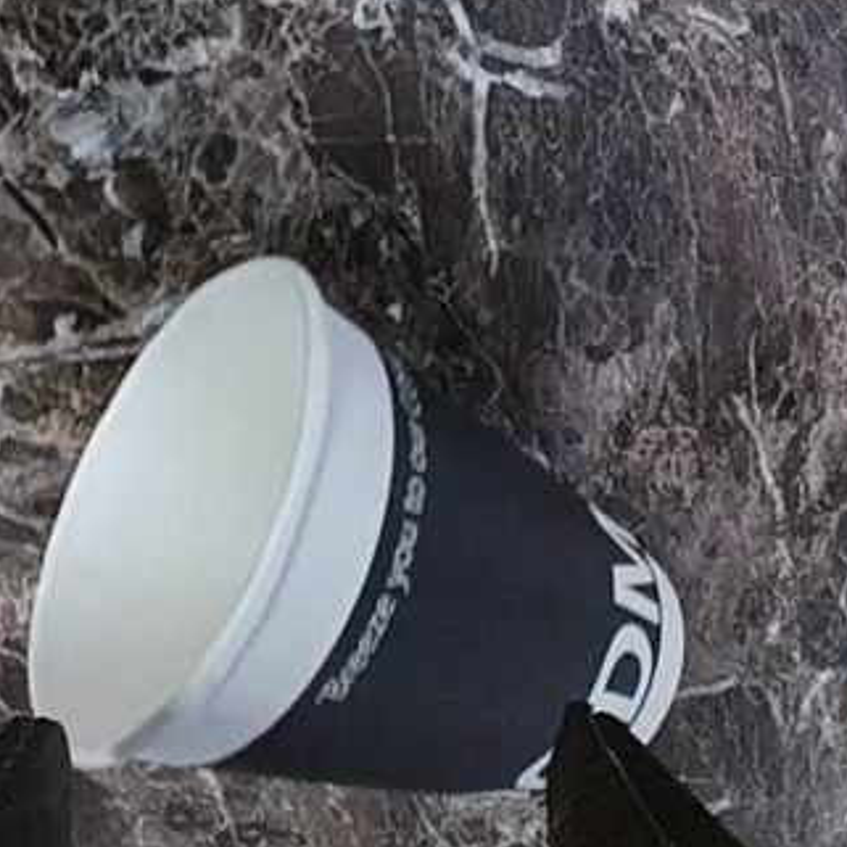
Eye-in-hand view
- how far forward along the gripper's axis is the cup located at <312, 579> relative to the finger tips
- 2.3 cm
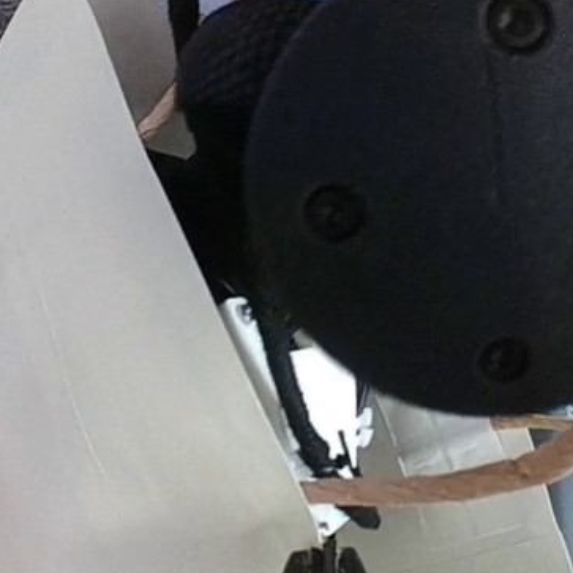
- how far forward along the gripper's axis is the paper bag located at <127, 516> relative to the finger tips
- 2.0 cm
